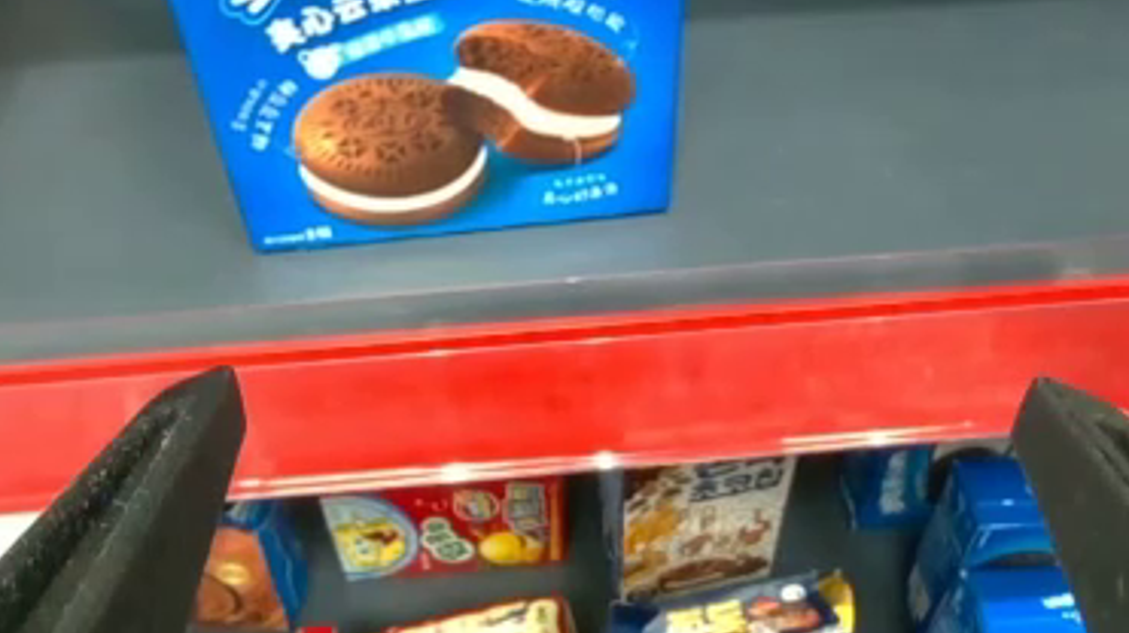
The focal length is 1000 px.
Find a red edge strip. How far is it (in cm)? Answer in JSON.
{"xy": [555, 394], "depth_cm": 25.1}
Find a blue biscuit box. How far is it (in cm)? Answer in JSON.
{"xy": [433, 41], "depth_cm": 22.3}
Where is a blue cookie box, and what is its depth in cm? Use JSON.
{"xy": [987, 521], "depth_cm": 53.0}
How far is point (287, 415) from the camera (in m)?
0.25
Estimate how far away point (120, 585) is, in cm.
9.0
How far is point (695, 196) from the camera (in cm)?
26.8
